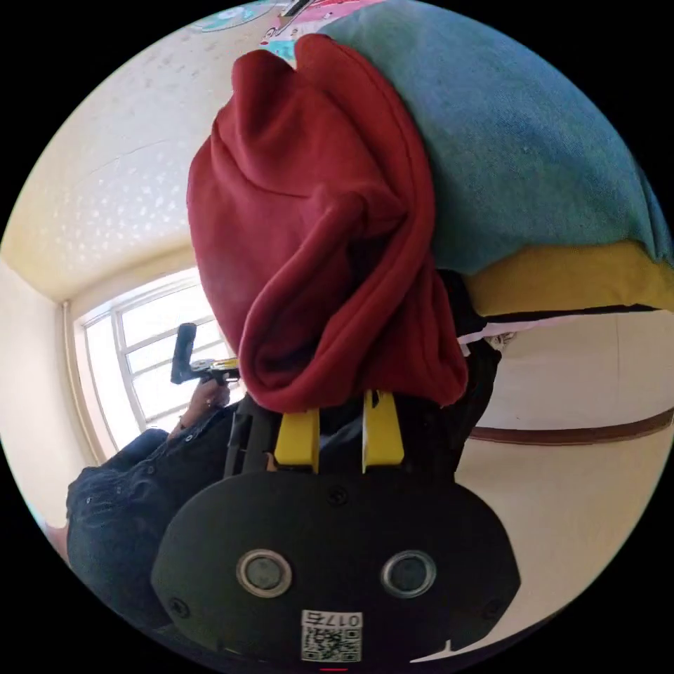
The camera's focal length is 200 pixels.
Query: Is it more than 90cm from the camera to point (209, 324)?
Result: yep
